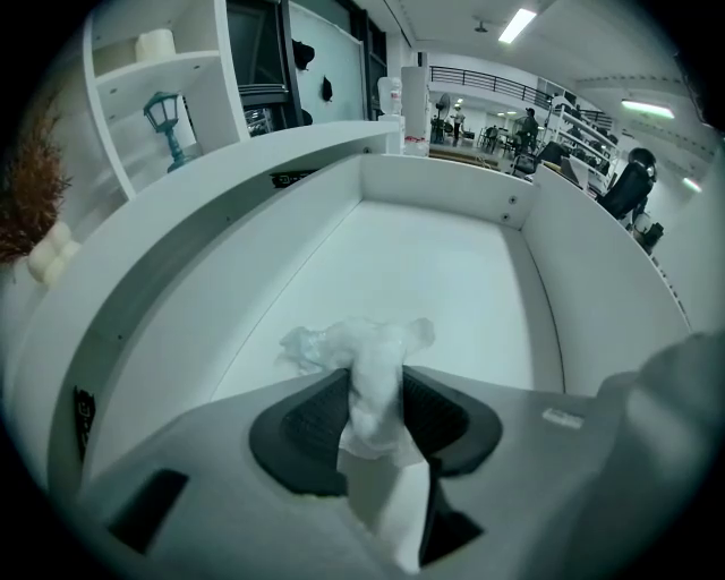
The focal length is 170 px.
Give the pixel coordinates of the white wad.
[363, 340]
